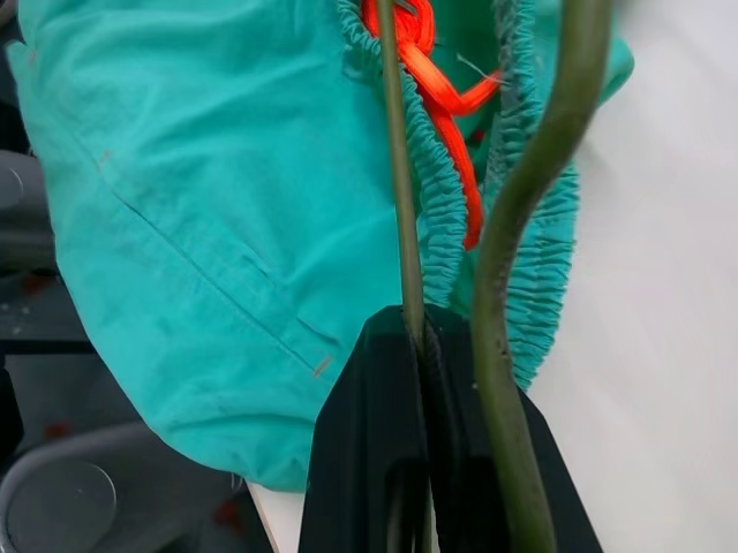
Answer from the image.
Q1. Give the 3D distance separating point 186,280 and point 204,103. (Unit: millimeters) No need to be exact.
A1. Best guess: 72 millimeters.

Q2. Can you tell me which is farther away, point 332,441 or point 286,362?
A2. The farther one is point 286,362.

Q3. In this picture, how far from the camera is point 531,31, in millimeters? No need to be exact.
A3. 109 millimeters.

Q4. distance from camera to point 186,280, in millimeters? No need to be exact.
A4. 168 millimeters from the camera.

